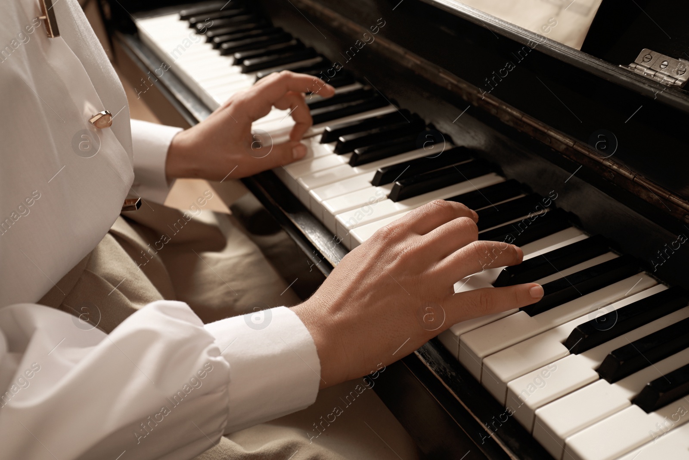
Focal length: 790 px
[INFO] lens-to-shirt cuff at 267,365 distance (inches): 19.9
[INFO] depth reading for the surface at 454,380 (inches): 19.8
[INFO] camera-to-white piano key at 539,321 distance (inches): 19.8
[INFO] the black piano key at 584,283 range from camera (inches): 20.4
[INFO] the surface at 620,170 depth (inches): 20.4
[INFO] the surface at 467,344 compared to the surface at 367,4, nearer: surface at 467,344
[INFO] the black piano key at 584,283–the white piano key at 539,321 distance (inches): 1.7
